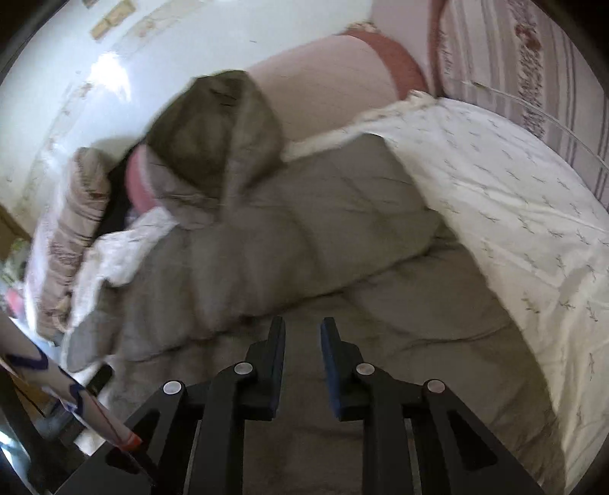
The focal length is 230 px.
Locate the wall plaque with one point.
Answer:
(107,21)

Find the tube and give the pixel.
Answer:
(57, 388)

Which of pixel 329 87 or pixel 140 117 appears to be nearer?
pixel 329 87

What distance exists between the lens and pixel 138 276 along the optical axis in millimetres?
370

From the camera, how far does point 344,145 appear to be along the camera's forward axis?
0.261m

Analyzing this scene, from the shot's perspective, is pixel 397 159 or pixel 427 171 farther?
pixel 427 171

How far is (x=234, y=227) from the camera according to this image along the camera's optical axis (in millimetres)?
269

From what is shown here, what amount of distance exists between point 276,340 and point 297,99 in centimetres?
46.7

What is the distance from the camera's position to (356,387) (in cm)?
7.2

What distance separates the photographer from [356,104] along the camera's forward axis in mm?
397

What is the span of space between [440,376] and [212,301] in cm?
20.4

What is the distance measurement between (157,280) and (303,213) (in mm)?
210

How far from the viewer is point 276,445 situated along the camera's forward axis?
0.440ft

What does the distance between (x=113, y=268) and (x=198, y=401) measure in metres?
0.626

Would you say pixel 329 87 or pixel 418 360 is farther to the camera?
pixel 329 87

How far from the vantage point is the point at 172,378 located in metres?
0.203

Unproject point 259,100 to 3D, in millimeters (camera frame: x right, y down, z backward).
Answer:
(-68, -269, -317)

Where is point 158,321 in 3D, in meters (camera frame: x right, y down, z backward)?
(-0.160, 0.066, -0.222)

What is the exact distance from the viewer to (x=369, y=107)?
1.316ft
